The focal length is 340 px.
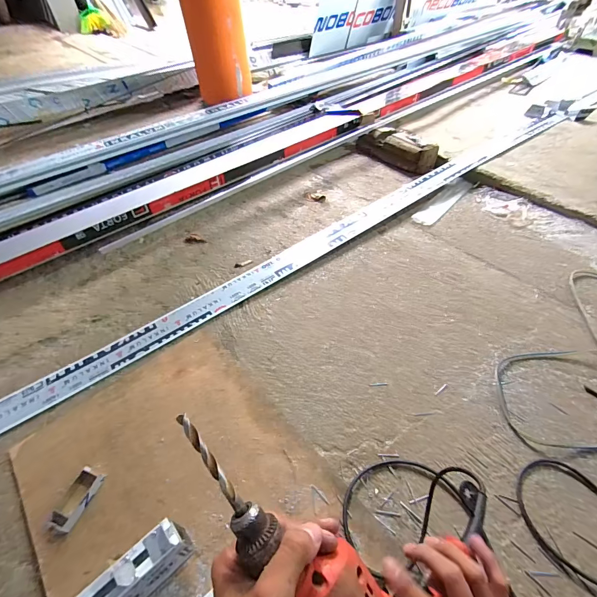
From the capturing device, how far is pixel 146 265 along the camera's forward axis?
2.968 feet

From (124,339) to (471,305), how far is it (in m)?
0.776

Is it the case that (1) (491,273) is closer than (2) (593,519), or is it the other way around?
(2) (593,519)

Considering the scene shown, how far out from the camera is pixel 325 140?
120.9 cm

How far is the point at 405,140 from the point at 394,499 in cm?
104.0

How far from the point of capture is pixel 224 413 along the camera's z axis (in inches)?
23.47

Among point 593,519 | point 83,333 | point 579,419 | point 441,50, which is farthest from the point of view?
point 441,50

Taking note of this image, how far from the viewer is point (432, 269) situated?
2.790ft

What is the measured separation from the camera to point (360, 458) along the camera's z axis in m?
0.562

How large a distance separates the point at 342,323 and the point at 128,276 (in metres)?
0.560

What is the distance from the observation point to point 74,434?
600 mm

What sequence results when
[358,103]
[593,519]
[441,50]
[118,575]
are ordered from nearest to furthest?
[118,575] < [593,519] < [358,103] < [441,50]

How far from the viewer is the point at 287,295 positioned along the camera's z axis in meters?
0.816

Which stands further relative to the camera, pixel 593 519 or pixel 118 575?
pixel 593 519

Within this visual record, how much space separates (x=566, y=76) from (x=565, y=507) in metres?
1.805

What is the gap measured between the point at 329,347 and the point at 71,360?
54.8 centimetres

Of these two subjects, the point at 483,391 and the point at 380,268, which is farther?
the point at 380,268

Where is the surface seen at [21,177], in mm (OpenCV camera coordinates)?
(-909, -398, 1110)

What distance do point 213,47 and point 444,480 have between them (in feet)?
5.715

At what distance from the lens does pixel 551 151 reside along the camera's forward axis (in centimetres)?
112.5

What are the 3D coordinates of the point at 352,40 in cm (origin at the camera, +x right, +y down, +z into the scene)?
(32.4, -153.5, 201.6)

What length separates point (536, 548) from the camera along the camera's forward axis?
47.3 centimetres

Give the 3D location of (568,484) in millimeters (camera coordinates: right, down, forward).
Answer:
(415, 286, 521)
